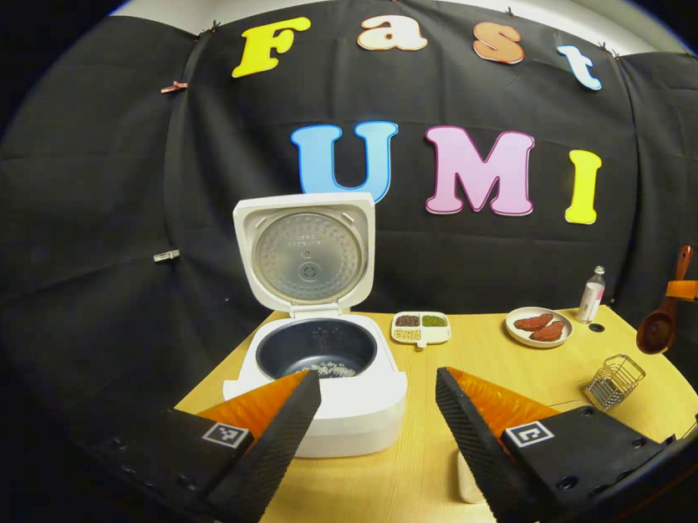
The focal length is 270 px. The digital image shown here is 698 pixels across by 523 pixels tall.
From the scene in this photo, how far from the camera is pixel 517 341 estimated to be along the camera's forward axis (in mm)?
579

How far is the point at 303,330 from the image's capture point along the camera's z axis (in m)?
0.501

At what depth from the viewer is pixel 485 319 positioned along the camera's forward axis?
28.34 inches

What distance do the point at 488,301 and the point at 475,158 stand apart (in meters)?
0.535

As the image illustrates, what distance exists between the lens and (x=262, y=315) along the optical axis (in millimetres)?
985

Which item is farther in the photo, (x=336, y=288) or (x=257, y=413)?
(x=336, y=288)

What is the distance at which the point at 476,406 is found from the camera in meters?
0.091

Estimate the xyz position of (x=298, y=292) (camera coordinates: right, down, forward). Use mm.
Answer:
(-99, 69, 507)

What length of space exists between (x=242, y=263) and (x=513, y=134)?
104.6 centimetres

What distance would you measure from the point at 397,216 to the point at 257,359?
588 mm

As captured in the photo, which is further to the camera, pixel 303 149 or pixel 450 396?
pixel 303 149

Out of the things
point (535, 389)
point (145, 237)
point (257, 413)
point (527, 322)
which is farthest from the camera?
point (145, 237)

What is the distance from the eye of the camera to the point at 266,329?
47.0 cm

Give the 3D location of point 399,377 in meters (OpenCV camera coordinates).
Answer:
(0.058, 0.159, 0.290)

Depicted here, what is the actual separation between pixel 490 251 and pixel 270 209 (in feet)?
2.197

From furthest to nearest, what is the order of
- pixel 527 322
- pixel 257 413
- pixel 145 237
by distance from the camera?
pixel 145 237 > pixel 527 322 > pixel 257 413

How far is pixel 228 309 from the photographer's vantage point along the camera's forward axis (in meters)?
0.981

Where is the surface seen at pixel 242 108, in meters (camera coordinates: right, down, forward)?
(-0.383, -0.588, 0.721)

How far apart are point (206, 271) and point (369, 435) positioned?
0.893 meters

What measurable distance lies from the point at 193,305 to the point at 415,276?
0.874 metres

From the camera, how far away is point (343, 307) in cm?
51.9

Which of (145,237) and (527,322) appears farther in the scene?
(145,237)

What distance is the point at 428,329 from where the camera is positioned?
2.241 feet
